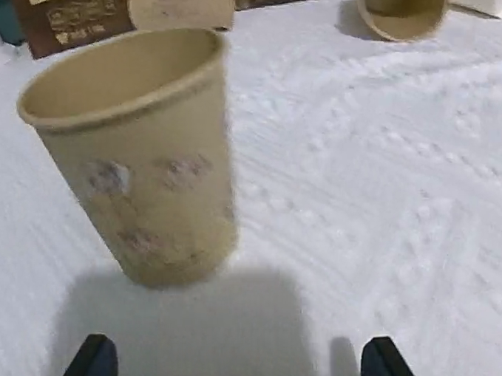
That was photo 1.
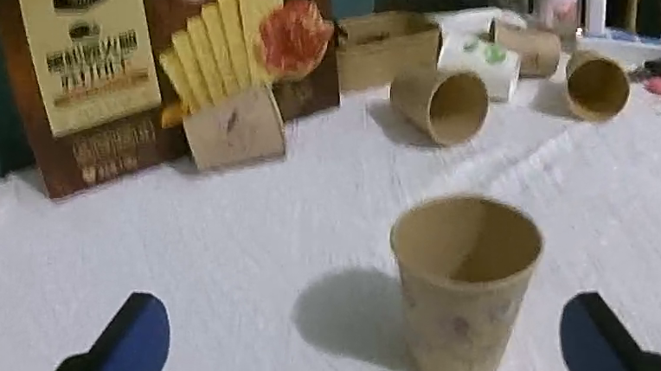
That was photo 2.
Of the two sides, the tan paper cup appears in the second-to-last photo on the left.
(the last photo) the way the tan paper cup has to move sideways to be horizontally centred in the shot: left.
